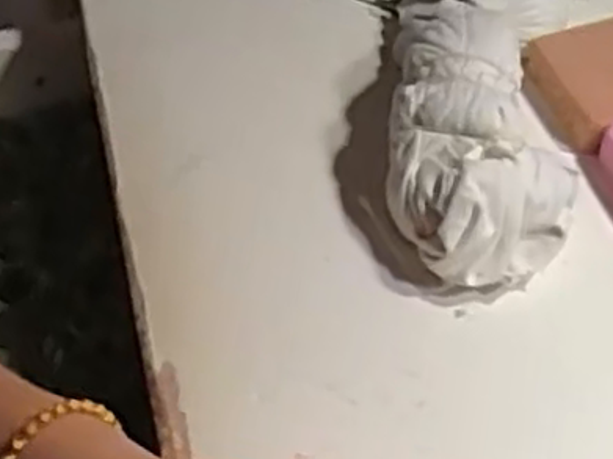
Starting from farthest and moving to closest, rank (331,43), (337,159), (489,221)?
(331,43) > (337,159) > (489,221)

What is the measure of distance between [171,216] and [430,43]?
4.56 inches

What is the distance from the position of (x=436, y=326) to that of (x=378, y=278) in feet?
0.097

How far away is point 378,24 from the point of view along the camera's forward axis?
0.464m

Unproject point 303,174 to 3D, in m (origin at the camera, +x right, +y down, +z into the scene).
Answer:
(-0.001, -0.021, 0.414)

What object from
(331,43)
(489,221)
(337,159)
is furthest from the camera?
(331,43)

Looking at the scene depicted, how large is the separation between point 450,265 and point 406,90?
6.8 centimetres

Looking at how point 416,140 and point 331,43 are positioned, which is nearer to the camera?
point 416,140

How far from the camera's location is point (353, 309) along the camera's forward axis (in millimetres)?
374

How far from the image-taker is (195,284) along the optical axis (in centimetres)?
38.2

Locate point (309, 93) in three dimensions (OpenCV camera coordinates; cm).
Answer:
(0.2, -5.6, 44.1)

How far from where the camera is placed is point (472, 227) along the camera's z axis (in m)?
0.354

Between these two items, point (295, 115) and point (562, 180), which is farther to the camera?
point (295, 115)

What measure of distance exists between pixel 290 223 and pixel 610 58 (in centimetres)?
14.5

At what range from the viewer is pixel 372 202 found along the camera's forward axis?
395mm

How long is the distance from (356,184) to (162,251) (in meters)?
0.076

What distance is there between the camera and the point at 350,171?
40.8 cm

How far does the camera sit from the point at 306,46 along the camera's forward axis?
1.513 ft

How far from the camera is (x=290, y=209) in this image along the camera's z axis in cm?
40.4

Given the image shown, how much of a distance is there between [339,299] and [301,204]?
47mm

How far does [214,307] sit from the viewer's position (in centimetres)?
37.5

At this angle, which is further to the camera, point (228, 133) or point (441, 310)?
point (228, 133)

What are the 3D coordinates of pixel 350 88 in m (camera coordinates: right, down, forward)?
(0.018, -0.059, 0.444)
